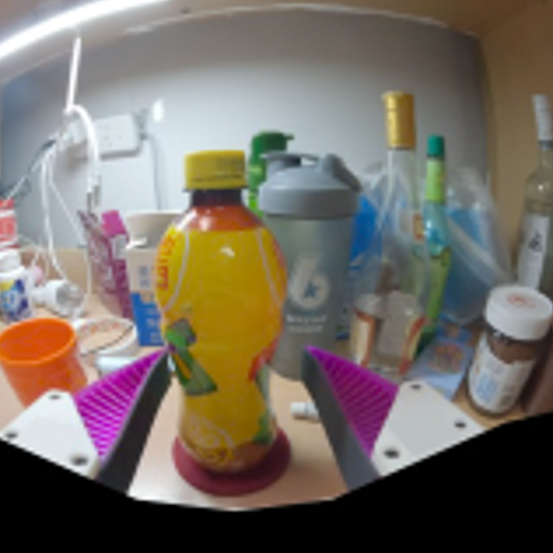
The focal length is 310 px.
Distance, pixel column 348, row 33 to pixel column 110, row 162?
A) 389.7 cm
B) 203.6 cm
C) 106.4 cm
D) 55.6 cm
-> D
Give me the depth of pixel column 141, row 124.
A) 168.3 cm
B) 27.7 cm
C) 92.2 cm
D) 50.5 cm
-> D
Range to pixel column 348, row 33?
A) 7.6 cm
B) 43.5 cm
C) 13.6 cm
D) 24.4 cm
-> B
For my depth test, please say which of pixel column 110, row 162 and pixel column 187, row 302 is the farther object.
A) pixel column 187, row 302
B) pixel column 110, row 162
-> B
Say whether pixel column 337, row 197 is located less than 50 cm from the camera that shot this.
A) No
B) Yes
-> B
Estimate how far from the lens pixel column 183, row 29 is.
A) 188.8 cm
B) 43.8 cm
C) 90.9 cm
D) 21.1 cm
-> B
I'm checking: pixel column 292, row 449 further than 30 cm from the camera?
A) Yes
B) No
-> B
